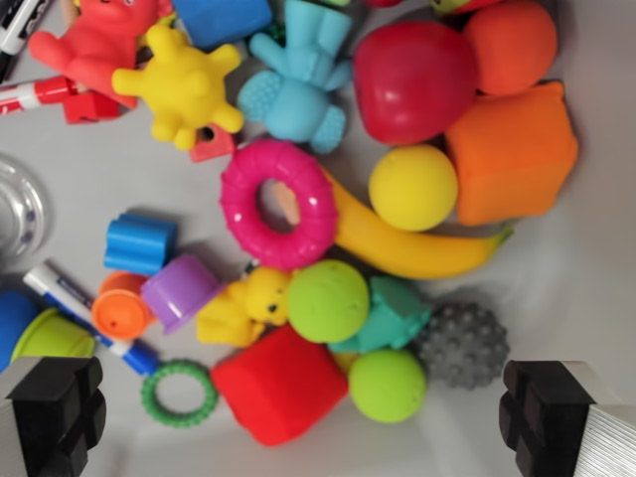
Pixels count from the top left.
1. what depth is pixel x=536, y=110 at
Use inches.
14.0in
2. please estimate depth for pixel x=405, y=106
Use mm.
314mm
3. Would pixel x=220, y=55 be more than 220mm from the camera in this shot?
yep
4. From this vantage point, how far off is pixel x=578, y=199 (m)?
0.379m
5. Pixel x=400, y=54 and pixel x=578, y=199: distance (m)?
0.180m
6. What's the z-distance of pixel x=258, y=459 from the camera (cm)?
42.1cm
